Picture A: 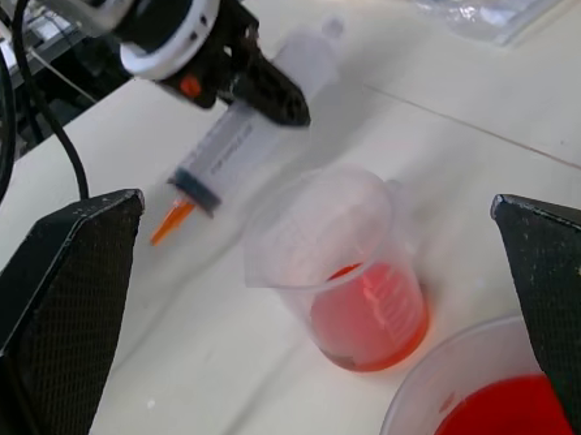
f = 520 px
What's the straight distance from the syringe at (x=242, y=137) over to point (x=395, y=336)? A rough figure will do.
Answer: 14 centimetres
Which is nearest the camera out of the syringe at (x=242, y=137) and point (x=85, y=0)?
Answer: point (x=85, y=0)
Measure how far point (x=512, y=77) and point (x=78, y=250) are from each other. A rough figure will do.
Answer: 40 centimetres
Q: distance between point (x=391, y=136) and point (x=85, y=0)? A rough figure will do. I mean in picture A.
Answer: 25 centimetres
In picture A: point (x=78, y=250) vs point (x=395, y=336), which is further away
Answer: point (x=395, y=336)
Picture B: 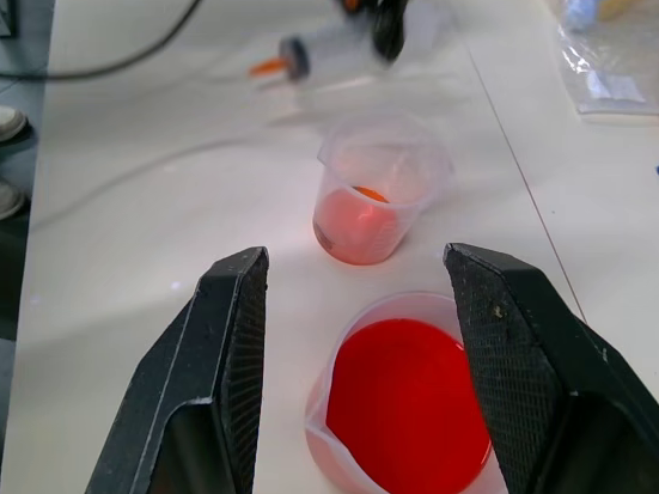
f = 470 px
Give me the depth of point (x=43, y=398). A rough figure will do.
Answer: 27 centimetres
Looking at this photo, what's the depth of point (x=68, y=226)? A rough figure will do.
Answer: 32 centimetres
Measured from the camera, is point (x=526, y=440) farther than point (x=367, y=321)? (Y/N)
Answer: N
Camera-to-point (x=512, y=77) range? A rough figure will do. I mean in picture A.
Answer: 39 centimetres
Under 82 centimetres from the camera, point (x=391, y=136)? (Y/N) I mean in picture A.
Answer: Y
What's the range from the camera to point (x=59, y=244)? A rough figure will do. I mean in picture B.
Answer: 31 centimetres
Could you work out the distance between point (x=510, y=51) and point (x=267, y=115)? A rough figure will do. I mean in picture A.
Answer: 24 centimetres
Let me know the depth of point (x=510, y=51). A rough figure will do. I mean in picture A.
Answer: 41 centimetres
